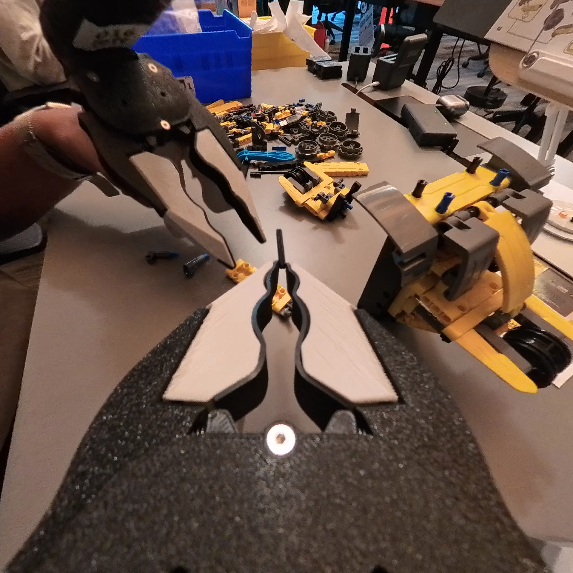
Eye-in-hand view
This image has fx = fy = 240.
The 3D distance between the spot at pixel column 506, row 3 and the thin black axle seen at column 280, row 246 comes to 36.4 cm.
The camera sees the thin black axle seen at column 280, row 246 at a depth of 16.3 cm.
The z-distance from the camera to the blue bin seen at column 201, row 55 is 43.7 cm.
